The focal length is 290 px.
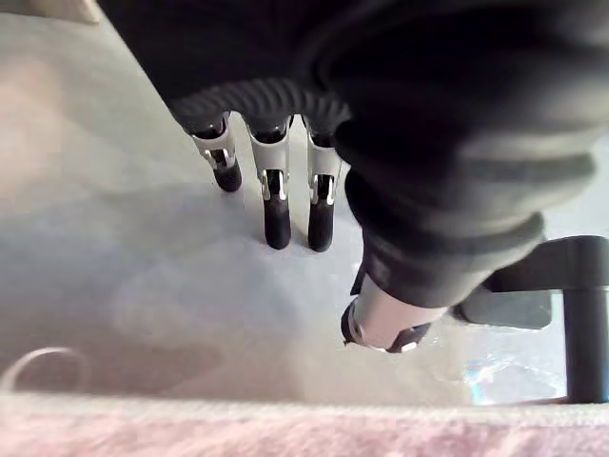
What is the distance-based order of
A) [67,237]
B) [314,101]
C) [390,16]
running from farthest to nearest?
1. [67,237]
2. [314,101]
3. [390,16]

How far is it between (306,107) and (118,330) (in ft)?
0.303

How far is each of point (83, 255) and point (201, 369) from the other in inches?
2.26

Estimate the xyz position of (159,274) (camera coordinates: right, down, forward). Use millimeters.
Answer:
(-55, 13, 104)

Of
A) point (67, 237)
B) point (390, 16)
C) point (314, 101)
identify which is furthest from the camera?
point (67, 237)

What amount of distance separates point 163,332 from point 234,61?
0.282 ft

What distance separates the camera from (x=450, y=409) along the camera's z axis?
0.070 metres

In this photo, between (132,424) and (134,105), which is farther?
(134,105)

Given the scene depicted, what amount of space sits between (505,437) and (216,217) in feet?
0.367

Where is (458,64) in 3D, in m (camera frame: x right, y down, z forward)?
(0.022, -0.026, 0.044)

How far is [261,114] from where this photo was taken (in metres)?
0.080

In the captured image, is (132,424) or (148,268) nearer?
(132,424)

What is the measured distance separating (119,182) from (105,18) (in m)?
0.089

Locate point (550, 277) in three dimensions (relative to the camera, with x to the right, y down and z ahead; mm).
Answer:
(84, 14, 101)

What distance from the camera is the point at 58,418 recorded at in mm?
71

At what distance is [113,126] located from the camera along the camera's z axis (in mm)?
118

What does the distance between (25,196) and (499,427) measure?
162mm

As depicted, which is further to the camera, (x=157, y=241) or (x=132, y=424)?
(x=157, y=241)

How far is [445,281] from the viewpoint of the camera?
65 millimetres

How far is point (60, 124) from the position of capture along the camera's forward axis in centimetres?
11.3

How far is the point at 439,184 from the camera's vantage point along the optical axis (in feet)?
0.167

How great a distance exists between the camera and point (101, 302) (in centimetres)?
9.7

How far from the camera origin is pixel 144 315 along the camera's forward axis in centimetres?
9.9
